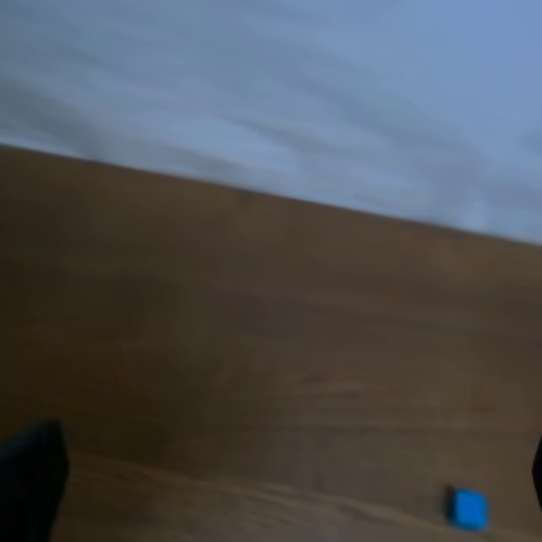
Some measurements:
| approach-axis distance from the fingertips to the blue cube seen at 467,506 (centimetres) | 24.1 |
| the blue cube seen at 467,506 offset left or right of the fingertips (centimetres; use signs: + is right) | 14.3 |
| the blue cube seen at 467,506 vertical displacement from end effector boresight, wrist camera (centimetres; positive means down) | 31.8 |
